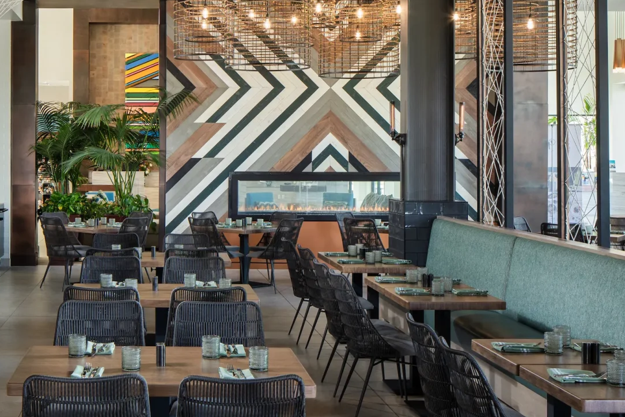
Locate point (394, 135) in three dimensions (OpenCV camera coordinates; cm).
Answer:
(77, -71, 961)

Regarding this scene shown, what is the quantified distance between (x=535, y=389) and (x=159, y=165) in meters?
8.68

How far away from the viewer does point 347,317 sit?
6.34m

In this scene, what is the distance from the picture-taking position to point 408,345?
19.9 ft

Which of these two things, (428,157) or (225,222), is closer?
(428,157)

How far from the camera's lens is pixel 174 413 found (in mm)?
3810

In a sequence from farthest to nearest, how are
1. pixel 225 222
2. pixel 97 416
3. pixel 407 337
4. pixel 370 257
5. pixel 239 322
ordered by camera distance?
pixel 225 222 > pixel 370 257 > pixel 407 337 > pixel 239 322 > pixel 97 416

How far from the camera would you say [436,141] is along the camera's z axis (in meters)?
9.08

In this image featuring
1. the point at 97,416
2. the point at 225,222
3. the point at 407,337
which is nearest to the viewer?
the point at 97,416

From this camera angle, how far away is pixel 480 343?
192 inches

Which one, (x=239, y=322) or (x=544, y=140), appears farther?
(x=544, y=140)

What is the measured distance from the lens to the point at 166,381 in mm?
3799

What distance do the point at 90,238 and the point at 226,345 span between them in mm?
9023

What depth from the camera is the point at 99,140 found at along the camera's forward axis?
536 inches

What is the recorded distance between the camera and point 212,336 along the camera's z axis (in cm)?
487

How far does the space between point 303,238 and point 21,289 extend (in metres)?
4.13

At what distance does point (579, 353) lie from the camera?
4.68 metres

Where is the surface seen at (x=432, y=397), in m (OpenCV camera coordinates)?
(0.53, 0.85, 4.52)

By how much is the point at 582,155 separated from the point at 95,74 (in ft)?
30.0

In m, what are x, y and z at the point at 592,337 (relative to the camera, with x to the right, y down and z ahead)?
(1.61, 0.76, 6.05)

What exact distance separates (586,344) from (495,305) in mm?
2093

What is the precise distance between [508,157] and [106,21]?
1014 cm

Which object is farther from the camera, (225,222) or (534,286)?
(225,222)
